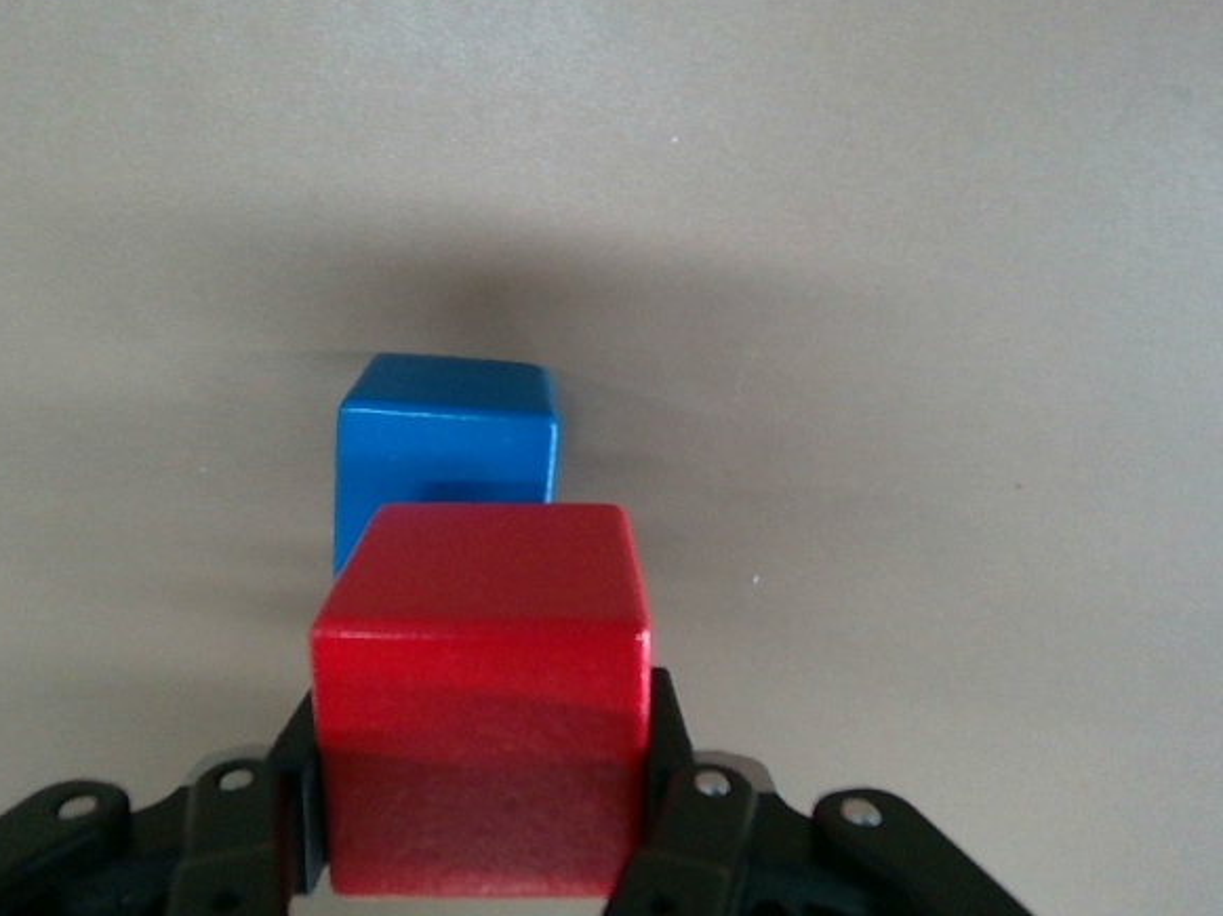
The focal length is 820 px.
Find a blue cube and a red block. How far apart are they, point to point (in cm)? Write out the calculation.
Blue cube: at (449, 458), depth ~ 18.4 cm
Red block: at (480, 706), depth ~ 12.3 cm
Offset in the image plane ~ 3.7 cm
Depth offset = 18.4 - 12.3 = 6.1 cm
Distance = sqrt(offset in the image plane**2 + depth offset**2) = sqrt(3.7**2 + 6.1**2) = 7.1 cm
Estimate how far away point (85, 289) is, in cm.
21.4
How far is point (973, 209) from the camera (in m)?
0.22
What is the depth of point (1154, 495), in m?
0.25
